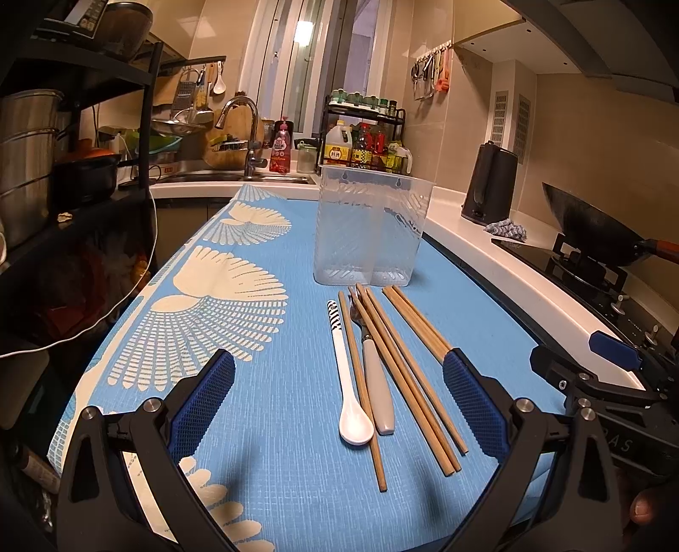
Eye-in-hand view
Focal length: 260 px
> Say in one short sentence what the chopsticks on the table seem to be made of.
The chopsticks seem to be made of wood.
> I'm trying to figure out if the spot located at (376,382) or the blue patterned mat located at (238,306) is closer to the camera. Which?
Of the blue patterned mat located at (238,306) and the spot located at (376,382), the one nearer the lens is the spot located at (376,382).
> From where this photo was taken, how far away is the white spoon located at (348,382)? Roughly is fine.
The depth at the white spoon located at (348,382) is 195 mm.
> Could you work out the distance between the blue patterned mat located at (238,306) and the white spoon located at (348,382)? Roughly is fine.
The direct distance between the blue patterned mat located at (238,306) and the white spoon located at (348,382) works out to 153 mm.
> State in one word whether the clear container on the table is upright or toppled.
Upright
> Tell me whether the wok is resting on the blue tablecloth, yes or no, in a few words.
No, it's on the stove.
